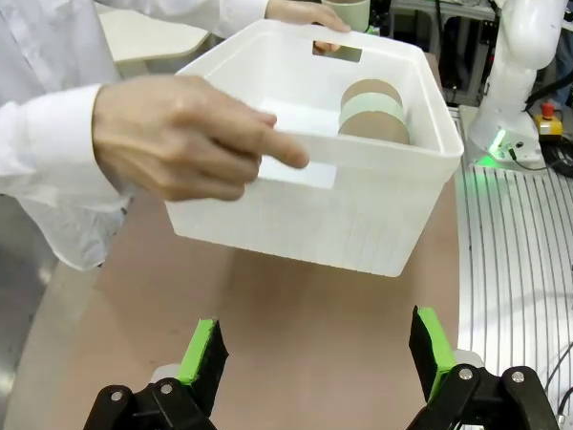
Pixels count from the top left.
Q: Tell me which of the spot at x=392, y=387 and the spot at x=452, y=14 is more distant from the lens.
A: the spot at x=452, y=14
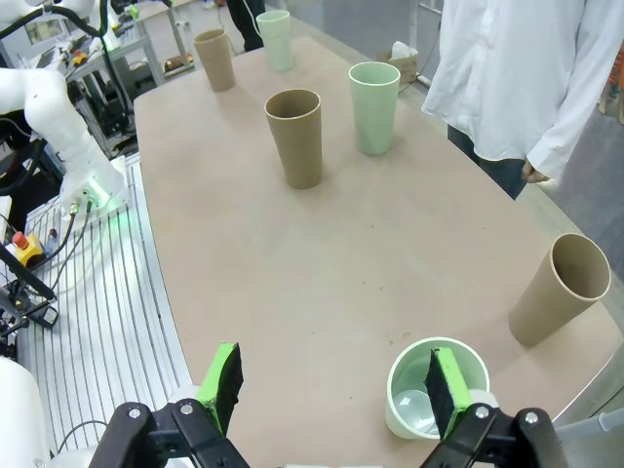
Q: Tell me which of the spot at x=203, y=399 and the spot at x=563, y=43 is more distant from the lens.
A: the spot at x=563, y=43
